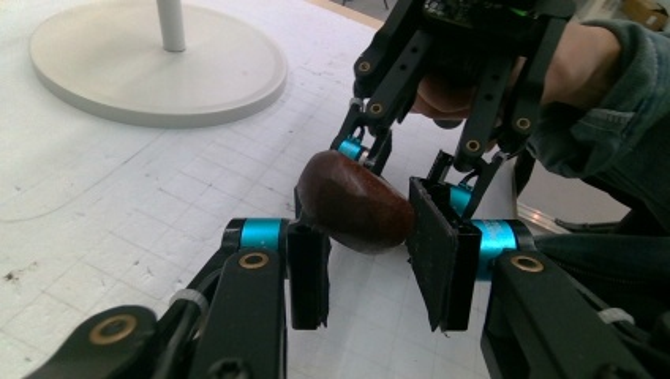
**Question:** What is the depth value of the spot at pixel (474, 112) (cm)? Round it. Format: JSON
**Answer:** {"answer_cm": 14}

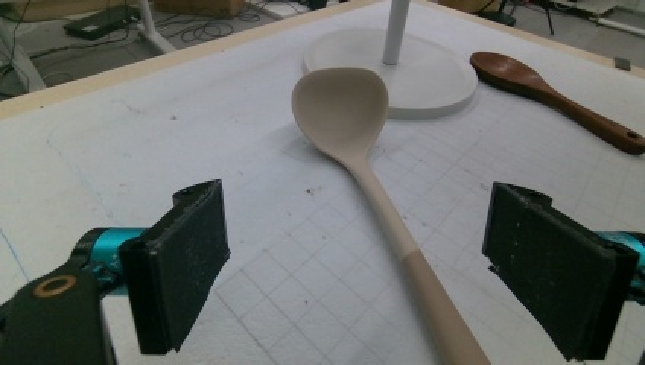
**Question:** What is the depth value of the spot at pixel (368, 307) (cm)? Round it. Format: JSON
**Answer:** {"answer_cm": 19}

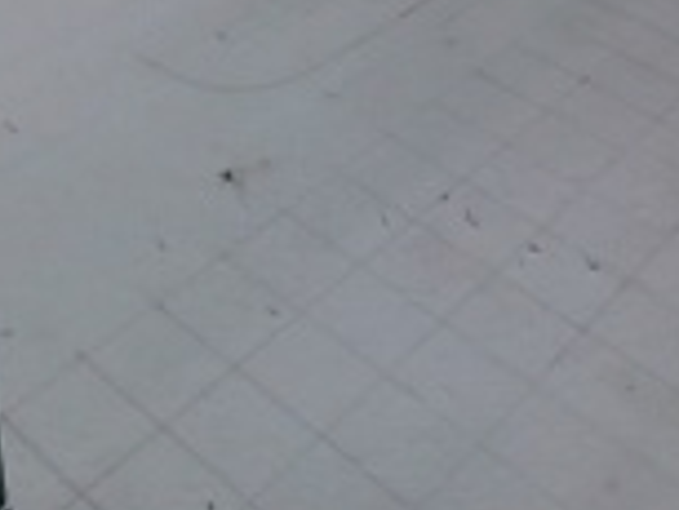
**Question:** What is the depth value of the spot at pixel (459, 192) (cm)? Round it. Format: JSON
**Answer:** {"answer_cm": 24}

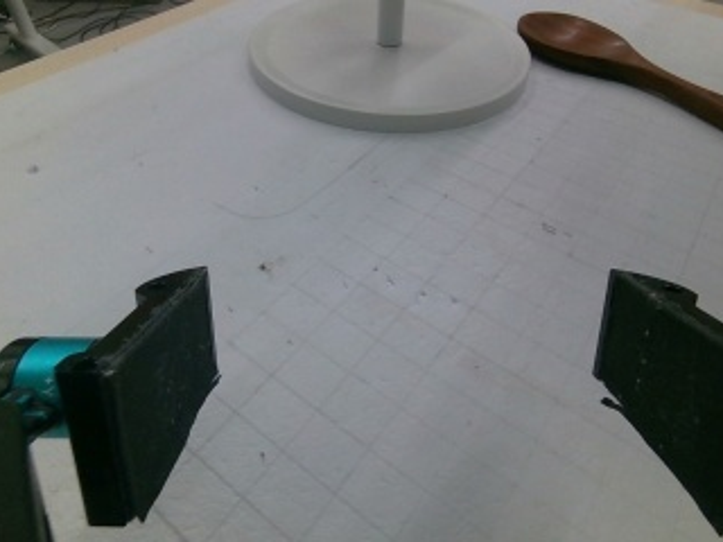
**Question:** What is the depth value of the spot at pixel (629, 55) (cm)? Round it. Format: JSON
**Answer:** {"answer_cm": 36}

